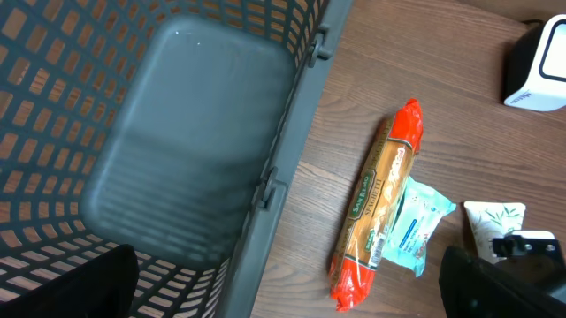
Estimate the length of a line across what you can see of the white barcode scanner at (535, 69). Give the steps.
Real span ≈ 13.0 cm
Edge pixels: (535, 27), (535, 109)
Span in the image = 109 − 27 = 82 px
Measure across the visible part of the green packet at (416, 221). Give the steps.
Real span ≈ 12.4 cm
Edge pixels: (396, 263), (433, 189)
Span in the image = √((433 − 396)² + (263 − 189)²) = 83 px
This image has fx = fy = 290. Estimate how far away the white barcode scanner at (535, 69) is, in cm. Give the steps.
Depth = focal length × real span / span in the image = 290 × 13.0 / 82 = 46.0 cm
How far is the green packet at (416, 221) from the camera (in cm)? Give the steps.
Depth = focal length × real span / span in the image = 290 × 12.4 / 83 = 43.3 cm
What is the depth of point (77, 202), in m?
0.396
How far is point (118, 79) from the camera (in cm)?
39.4
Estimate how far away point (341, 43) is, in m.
0.493
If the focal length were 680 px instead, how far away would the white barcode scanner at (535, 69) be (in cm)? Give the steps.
Depth = focal length × real span / span in the image = 680 × 13.0 / 82 = 107.8 cm
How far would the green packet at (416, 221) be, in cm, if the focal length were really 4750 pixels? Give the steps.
Depth = focal length × real span / span in the image = 4750 × 12.4 / 83 = 709.6 cm
